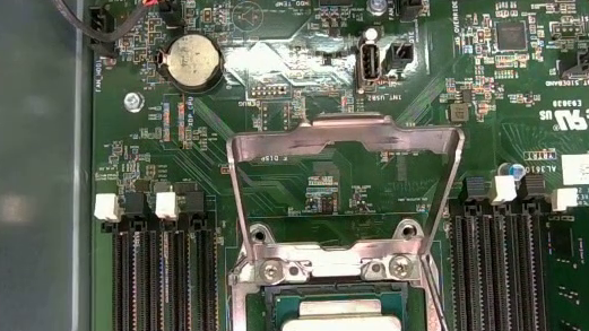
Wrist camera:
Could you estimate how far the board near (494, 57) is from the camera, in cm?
About 17.3 centimeters from the camera.
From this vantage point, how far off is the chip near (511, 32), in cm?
It's roughly 17.3 centimeters from the lens.
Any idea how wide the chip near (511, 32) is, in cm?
Around 1.1 centimeters across.
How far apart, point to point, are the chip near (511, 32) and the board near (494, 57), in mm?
Somewhere around 12 millimeters.
